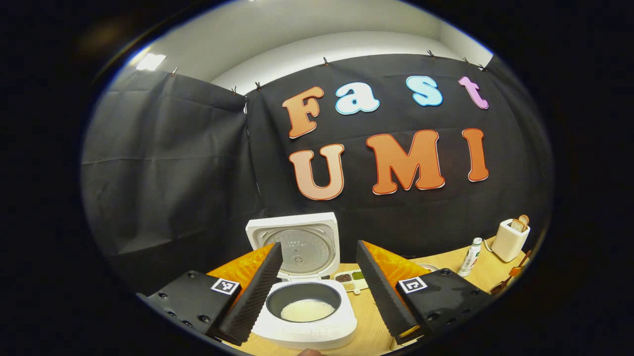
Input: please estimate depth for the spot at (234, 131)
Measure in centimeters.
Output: about 91.3 cm
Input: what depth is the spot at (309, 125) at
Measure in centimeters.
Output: about 83.7 cm
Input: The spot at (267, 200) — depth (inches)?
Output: about 39.9 in
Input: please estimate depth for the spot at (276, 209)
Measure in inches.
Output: about 39.1 in
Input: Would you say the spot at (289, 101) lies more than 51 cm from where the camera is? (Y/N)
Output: Y
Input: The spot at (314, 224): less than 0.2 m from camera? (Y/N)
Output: N
